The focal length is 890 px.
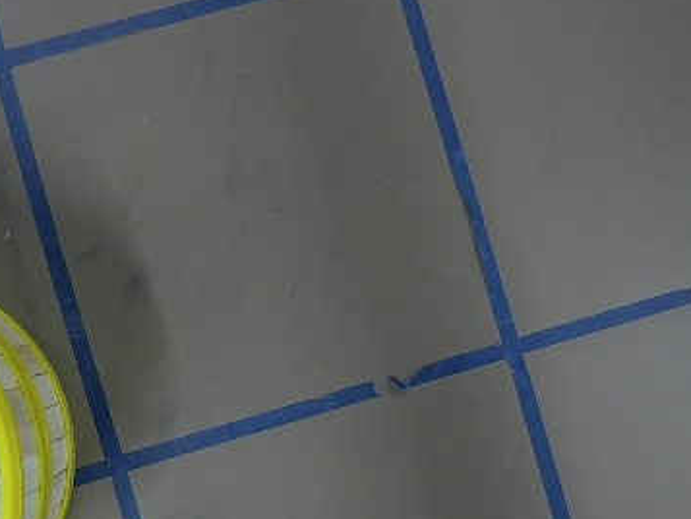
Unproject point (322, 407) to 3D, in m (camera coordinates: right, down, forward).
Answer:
(-0.013, 0.085, 0.508)

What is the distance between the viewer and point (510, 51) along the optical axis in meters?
0.538

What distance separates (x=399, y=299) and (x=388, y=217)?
47mm

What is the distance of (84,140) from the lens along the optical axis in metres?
0.505

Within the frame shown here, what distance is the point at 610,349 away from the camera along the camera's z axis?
0.530 metres

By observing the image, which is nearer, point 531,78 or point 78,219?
point 78,219

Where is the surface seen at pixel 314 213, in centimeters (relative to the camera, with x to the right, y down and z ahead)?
(-1.8, -2.6, 51.7)

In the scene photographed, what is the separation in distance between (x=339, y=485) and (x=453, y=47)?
0.859 ft

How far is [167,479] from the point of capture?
49.4 centimetres

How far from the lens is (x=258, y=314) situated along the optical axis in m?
0.508

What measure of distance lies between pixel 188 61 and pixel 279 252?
0.397ft

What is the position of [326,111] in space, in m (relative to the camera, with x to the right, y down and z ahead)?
(-0.011, -0.085, 0.523)

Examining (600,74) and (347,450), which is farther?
(600,74)

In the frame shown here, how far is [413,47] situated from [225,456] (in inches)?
10.21

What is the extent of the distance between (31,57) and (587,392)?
37.2 centimetres

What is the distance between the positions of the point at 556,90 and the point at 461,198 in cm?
8.5

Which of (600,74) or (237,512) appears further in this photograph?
(600,74)

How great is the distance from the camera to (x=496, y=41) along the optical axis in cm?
53.8

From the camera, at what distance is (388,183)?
0.523 m

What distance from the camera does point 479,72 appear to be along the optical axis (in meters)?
0.535

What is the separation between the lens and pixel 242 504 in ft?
1.634
